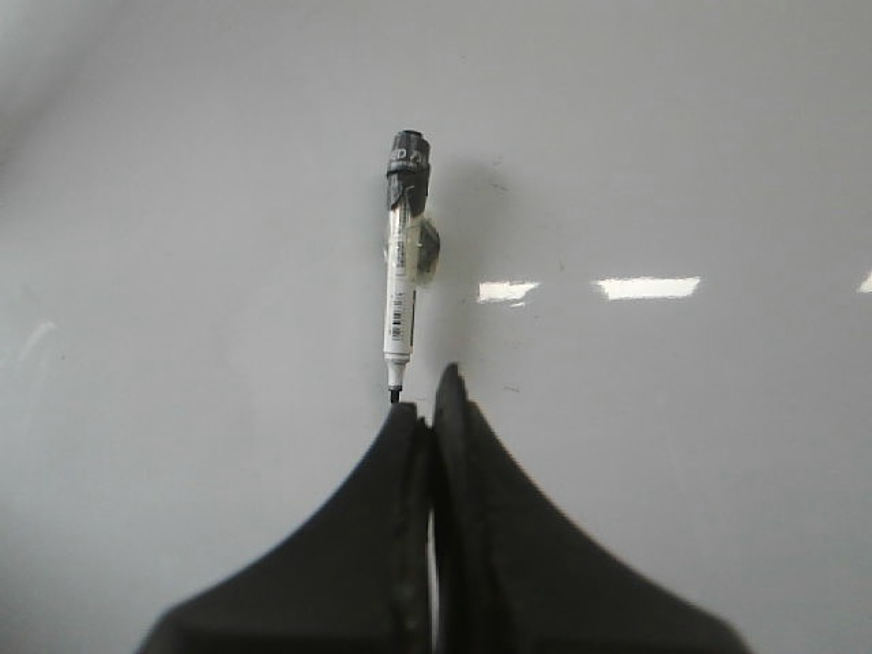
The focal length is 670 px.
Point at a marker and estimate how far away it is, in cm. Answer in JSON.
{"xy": [410, 153], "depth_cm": 31.8}
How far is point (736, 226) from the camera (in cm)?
35.9
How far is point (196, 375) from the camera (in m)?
0.353
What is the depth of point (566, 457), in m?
0.349
